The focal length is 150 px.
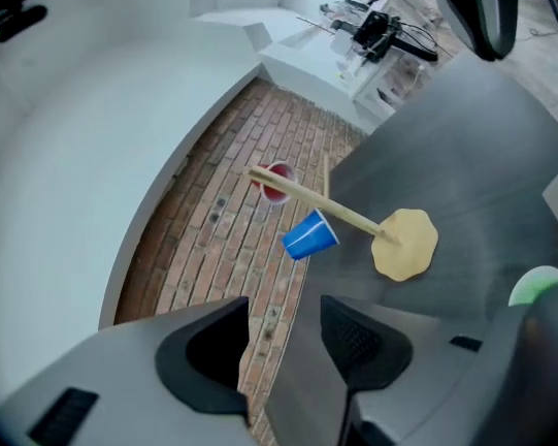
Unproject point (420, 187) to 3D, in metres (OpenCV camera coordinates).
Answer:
(0.321, -0.081, 0.276)

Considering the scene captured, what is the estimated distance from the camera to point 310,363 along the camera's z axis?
386 millimetres

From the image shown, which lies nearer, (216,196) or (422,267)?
(422,267)

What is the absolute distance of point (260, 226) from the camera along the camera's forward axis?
0.665 m

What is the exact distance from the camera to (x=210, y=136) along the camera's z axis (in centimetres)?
70.9

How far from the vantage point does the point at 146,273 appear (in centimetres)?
48.6

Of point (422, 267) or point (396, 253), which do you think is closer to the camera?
point (422, 267)

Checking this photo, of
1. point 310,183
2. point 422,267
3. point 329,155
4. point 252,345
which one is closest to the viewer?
point 422,267

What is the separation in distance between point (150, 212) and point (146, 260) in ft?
0.618

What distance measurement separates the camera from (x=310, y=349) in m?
0.420

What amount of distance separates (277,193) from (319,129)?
0.936m

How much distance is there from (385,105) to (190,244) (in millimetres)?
1742

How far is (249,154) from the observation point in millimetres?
743

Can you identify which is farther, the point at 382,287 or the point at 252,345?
the point at 252,345

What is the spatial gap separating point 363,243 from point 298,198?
289 millimetres

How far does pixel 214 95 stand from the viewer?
2.026 ft

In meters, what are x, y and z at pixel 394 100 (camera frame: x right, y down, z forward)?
(1.255, -1.340, 1.191)

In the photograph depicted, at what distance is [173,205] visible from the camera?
1.901 ft

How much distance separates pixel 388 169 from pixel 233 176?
0.614m

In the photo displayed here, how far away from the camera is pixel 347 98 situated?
929 millimetres

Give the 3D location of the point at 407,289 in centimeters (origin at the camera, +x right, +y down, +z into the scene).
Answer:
(25.0, 13.1, 23.8)

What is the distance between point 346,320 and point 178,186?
2.433ft

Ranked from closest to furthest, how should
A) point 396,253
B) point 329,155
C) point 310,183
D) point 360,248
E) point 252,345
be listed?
point 396,253 < point 360,248 < point 252,345 < point 310,183 < point 329,155
